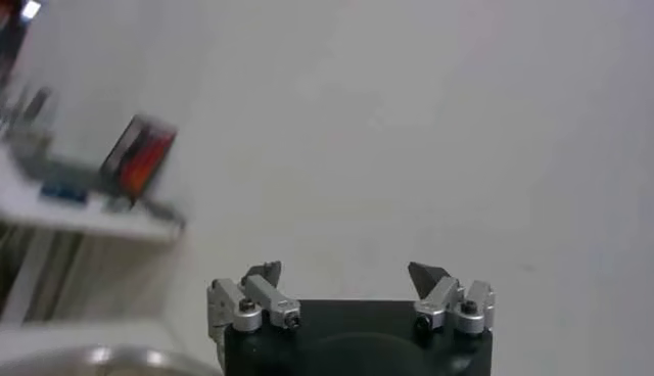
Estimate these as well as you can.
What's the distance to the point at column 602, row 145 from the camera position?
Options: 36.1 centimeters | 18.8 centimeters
36.1 centimeters

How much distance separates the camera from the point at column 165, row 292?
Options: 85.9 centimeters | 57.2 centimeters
85.9 centimeters

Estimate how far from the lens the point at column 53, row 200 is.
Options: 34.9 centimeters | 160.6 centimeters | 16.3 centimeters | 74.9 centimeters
74.9 centimeters

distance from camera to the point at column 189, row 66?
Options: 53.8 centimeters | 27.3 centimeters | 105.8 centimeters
105.8 centimeters

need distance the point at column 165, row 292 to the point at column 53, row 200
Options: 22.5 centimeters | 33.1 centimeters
33.1 centimeters

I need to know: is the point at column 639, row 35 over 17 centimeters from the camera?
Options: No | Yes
Yes

